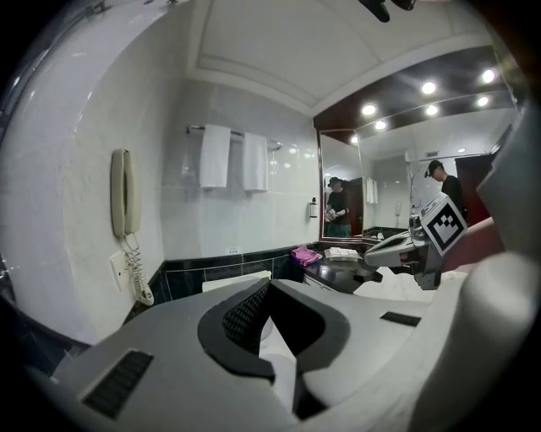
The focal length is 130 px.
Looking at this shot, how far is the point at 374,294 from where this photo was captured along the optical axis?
1.410 feet

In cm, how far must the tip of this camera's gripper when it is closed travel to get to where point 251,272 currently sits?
78.1

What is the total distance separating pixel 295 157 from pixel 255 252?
0.770 meters

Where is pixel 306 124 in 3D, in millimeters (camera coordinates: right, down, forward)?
(339, -823, 999)

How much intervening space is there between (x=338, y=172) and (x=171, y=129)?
50.79 inches

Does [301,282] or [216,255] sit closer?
[216,255]

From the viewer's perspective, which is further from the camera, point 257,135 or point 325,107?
point 325,107

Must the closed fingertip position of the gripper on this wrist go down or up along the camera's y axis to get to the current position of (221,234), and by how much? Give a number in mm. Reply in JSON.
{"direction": "down", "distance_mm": 60}

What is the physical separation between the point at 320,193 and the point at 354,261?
24.32 inches

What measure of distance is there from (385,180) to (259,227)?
216.1cm

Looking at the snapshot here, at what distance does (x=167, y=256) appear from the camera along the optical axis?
22.68 inches

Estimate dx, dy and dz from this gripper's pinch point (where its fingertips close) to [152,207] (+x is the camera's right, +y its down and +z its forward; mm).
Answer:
(-529, -87, 347)

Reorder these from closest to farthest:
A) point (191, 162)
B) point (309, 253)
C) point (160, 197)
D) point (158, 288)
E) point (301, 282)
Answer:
point (158, 288) < point (160, 197) < point (191, 162) < point (301, 282) < point (309, 253)

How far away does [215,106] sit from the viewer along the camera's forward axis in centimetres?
64.4

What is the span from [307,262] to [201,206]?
749 millimetres

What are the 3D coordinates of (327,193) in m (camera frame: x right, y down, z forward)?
(0.519, -0.188, 1.072)

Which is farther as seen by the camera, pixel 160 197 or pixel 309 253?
pixel 309 253

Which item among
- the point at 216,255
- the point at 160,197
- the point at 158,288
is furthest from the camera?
the point at 216,255

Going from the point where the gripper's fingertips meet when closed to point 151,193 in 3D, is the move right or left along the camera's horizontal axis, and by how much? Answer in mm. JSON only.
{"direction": "left", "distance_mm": 522}

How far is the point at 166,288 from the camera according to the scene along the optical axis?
0.535m

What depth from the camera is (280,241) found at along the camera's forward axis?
901 mm

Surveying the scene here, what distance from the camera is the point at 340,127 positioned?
982 mm

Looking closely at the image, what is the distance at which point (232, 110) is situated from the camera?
69.5cm

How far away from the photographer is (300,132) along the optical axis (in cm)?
96.5

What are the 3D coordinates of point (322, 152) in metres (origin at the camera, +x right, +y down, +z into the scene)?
(0.495, -0.581, 1.070)

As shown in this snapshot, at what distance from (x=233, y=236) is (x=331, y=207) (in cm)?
85.4

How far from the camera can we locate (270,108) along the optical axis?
82.5cm
